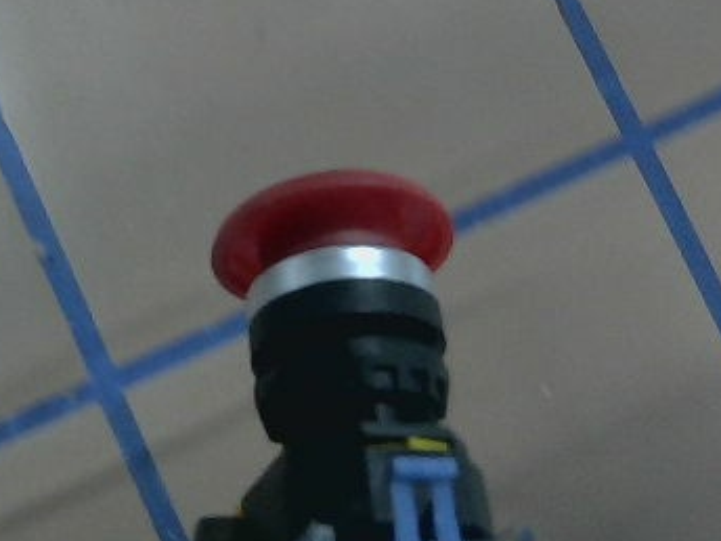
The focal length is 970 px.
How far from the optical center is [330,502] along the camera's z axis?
0.13 metres

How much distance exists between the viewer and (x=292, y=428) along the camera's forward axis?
0.479ft

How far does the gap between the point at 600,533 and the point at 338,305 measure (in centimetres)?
28.5

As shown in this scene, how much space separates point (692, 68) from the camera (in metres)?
0.42

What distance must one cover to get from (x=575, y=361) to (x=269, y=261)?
0.26m

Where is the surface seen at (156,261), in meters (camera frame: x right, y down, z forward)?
(-0.082, -0.004, 0.385)

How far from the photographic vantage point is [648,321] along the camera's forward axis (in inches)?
16.26

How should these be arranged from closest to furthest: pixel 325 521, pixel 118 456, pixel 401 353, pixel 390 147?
1. pixel 325 521
2. pixel 401 353
3. pixel 118 456
4. pixel 390 147

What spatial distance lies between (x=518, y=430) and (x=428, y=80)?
14.8 centimetres

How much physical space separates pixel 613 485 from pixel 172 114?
23.2 centimetres

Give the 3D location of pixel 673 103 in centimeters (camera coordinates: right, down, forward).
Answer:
(13.2, -7.1, 42.2)

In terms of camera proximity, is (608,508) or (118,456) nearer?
(118,456)

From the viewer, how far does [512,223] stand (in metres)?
0.41

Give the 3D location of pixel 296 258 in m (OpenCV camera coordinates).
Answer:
(-0.011, -0.002, 0.165)

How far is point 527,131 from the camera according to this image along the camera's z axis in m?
0.41

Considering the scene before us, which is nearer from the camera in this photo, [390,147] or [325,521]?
[325,521]

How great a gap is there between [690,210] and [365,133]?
140 mm

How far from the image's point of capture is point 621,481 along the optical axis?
40.6cm

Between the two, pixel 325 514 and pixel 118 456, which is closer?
pixel 325 514

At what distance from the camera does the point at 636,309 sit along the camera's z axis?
413 millimetres

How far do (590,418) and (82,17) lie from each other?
263mm

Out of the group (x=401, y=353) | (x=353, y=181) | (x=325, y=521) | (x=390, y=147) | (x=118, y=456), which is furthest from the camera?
(x=390, y=147)

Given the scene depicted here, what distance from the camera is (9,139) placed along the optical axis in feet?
1.24
